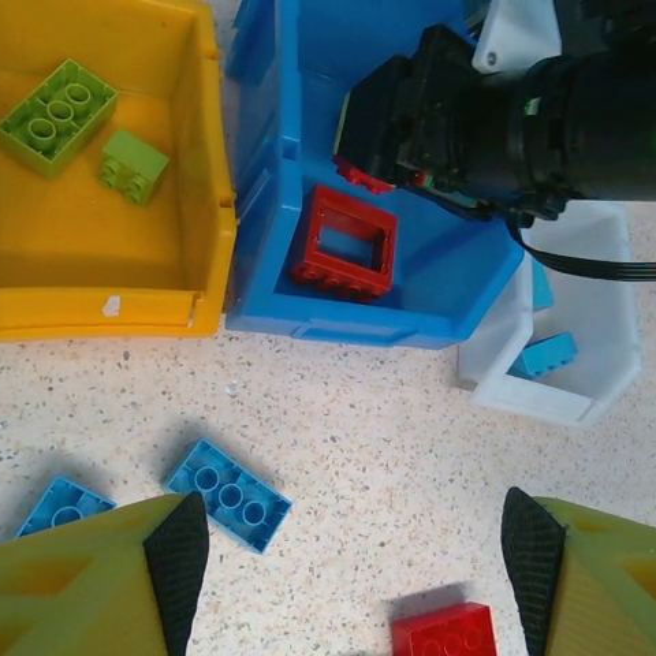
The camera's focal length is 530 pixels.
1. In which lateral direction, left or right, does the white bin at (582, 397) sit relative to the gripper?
Right
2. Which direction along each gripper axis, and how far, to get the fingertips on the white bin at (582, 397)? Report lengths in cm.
Right: 17.0cm / down: 15.6cm / forward: 26.9cm
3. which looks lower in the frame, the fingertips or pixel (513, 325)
The fingertips
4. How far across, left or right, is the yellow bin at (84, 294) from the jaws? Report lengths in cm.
Left: 13.2cm
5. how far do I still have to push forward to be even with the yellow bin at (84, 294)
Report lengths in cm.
Approximately 16.4cm
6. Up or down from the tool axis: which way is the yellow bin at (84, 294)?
Down
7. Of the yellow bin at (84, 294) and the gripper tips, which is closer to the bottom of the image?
The gripper tips
